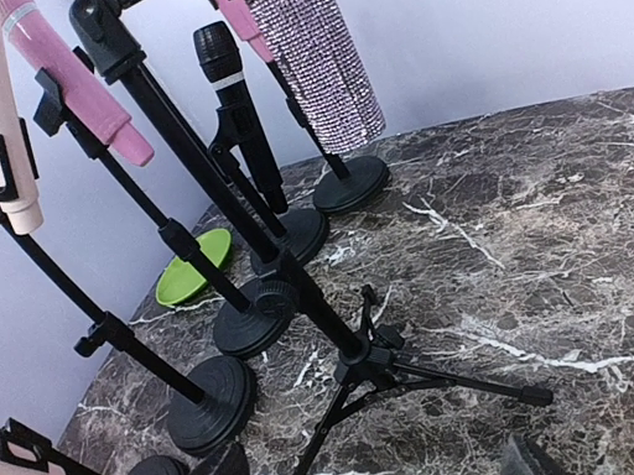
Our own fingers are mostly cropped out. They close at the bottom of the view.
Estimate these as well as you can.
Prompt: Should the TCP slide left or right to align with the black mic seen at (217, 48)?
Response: left

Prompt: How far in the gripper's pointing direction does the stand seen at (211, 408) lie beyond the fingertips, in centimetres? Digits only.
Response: 19.2

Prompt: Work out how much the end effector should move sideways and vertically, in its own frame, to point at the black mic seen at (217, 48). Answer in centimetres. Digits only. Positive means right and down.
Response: [-16.4, -10.7]

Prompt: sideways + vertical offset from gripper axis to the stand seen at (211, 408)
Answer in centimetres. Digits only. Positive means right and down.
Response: [-15.2, 19.7]

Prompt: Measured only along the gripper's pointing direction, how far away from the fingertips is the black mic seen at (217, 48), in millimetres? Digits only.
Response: 371

